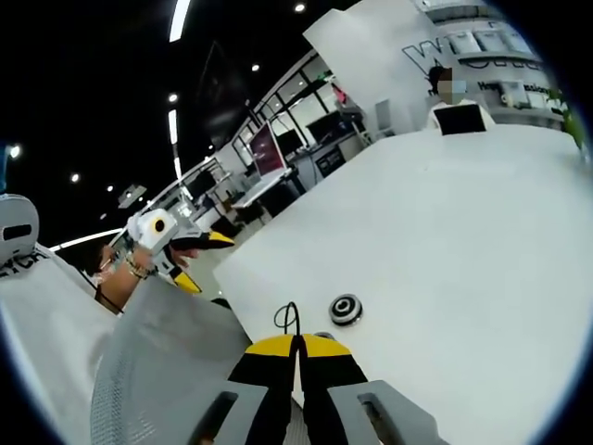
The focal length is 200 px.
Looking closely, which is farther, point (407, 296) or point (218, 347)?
point (218, 347)

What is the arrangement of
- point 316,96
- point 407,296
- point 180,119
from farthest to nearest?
point 316,96
point 180,119
point 407,296

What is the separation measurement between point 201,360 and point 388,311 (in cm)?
26.3

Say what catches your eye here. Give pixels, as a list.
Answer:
- ring (288, 314)

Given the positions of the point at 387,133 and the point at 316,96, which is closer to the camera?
the point at 387,133

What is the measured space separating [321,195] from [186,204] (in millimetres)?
5158

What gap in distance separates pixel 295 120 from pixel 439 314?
430.0cm

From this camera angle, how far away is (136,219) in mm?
262

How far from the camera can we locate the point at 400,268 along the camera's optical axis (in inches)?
9.87

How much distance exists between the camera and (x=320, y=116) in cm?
321.2

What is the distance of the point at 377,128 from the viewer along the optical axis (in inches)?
78.93

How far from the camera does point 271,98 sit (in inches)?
137.75

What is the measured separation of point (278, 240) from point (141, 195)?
4.888m

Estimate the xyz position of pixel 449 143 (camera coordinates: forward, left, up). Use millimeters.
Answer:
(497, -558, 346)

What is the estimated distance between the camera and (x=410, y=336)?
166mm

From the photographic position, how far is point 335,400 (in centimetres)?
4.4

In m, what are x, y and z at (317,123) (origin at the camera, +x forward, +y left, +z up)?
(3.054, -0.337, 2.015)

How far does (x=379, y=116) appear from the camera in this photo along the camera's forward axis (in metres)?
1.885
